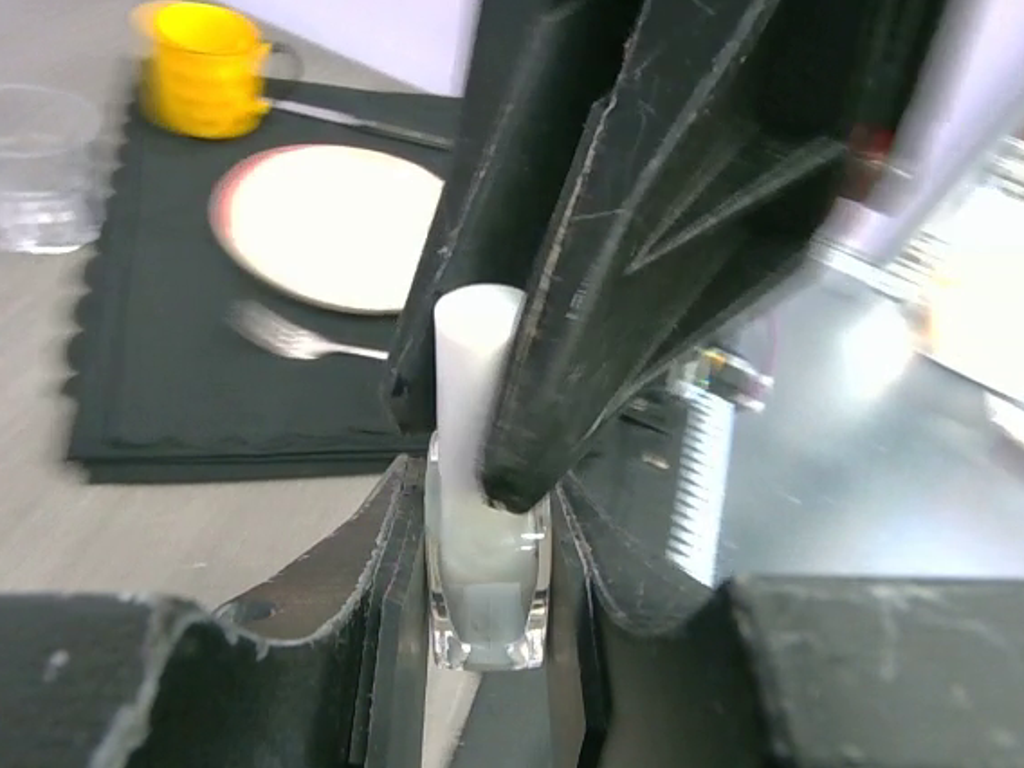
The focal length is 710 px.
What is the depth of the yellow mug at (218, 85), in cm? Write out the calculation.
Physical span ≈ 11.1 cm
Edge pixels: (218, 6), (218, 137)
Apparent span = 137 − 6 = 131 px
Distance from the camera = focal length × physical span / apparent span = 710 × 11.1 / 131 = 60.2 cm
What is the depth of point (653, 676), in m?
0.048
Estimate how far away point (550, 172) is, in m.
0.102
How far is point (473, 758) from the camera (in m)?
0.376
